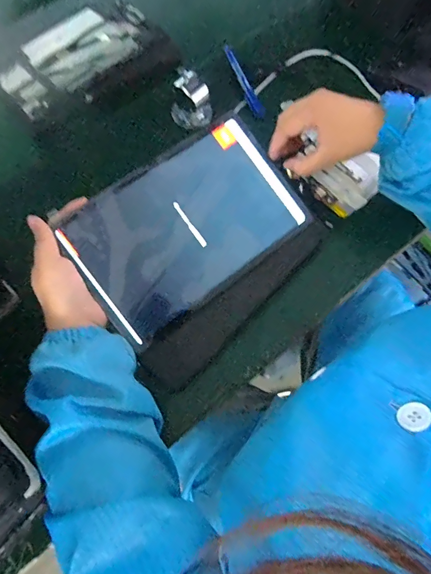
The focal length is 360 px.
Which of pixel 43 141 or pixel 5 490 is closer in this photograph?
pixel 5 490

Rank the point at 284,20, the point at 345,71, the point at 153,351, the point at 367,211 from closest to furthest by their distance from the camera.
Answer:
the point at 153,351 < the point at 367,211 < the point at 345,71 < the point at 284,20

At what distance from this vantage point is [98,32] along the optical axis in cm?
52.6

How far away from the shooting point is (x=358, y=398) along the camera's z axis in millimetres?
260

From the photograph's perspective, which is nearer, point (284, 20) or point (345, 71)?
point (345, 71)

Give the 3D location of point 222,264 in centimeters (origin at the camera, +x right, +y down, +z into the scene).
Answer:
(0.7, -2.4, 38.0)

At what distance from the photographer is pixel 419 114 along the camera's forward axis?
35.0 centimetres

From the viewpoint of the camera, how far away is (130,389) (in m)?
0.311

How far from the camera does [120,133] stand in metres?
0.484

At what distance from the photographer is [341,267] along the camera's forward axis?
0.479 meters

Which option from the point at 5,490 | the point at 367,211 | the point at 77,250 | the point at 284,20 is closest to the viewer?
the point at 5,490

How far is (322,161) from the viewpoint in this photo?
1.266 ft

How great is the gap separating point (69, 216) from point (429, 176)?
35.6 centimetres

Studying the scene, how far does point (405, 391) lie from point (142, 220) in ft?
0.892

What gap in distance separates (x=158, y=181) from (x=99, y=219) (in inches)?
2.84

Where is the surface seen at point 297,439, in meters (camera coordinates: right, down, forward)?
(0.061, 0.114, 0.269)

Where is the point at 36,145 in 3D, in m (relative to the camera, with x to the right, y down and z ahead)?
(-0.232, -0.183, 0.465)

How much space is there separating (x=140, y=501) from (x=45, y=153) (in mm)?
417

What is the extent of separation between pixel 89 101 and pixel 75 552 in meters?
0.506

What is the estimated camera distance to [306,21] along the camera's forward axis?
625mm

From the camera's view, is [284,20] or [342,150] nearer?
[342,150]

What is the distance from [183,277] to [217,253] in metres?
0.043

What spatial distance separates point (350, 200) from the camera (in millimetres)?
435
